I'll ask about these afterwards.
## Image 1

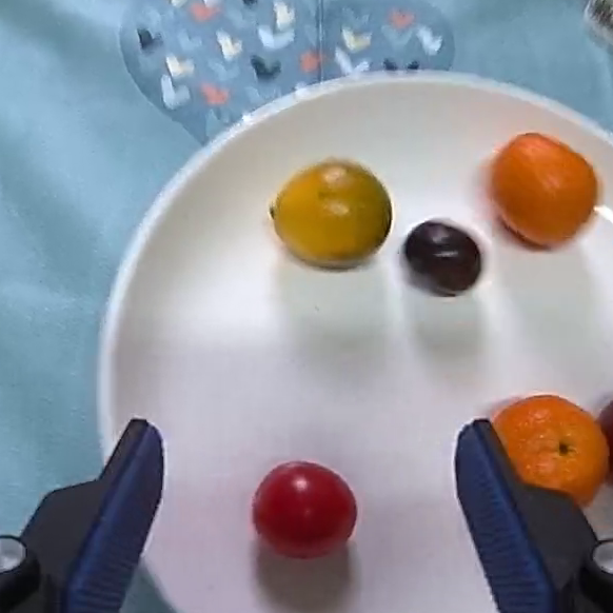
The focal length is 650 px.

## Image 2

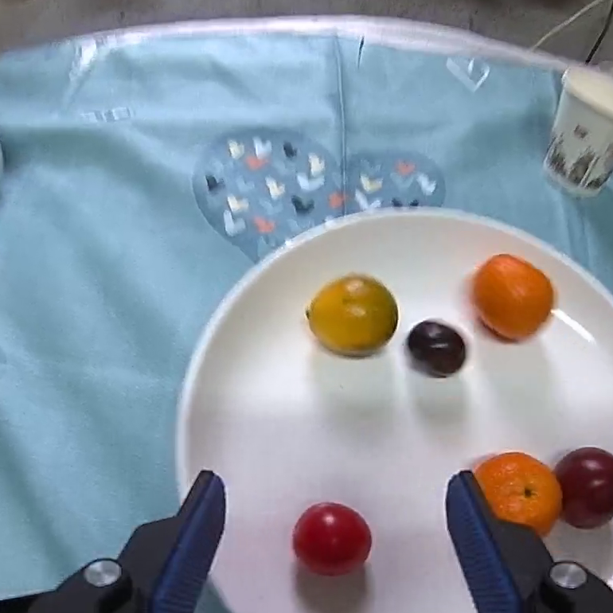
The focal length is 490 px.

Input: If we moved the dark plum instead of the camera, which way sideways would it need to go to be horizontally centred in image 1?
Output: left
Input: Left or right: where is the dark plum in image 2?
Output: right
